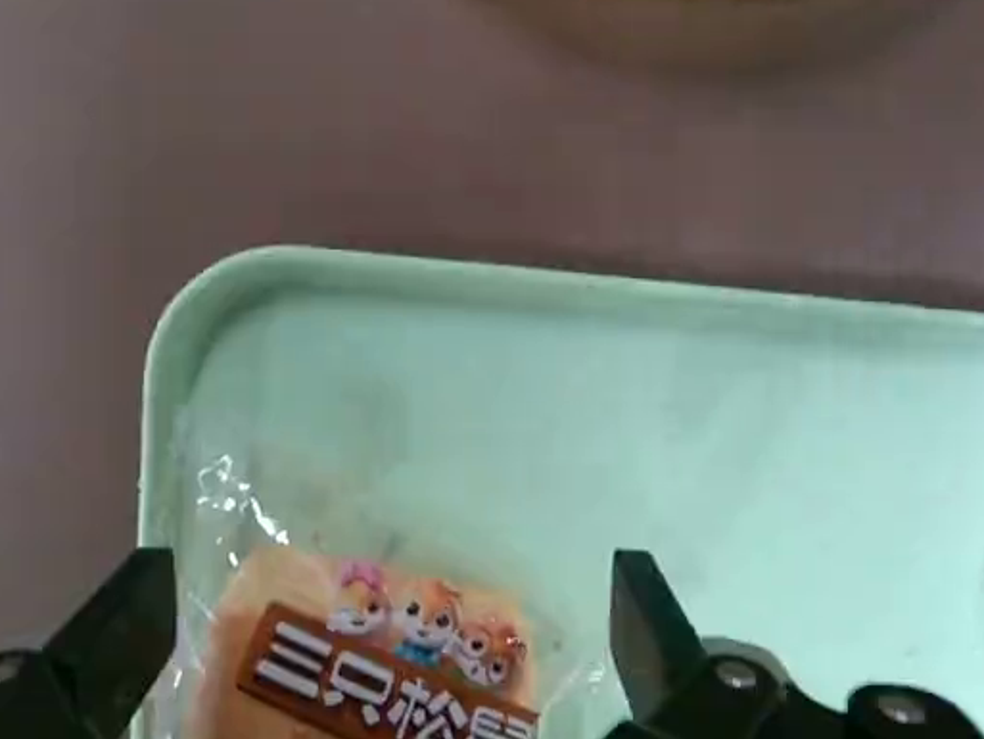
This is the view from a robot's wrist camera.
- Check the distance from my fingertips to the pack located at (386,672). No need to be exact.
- My estimate: 2 cm.
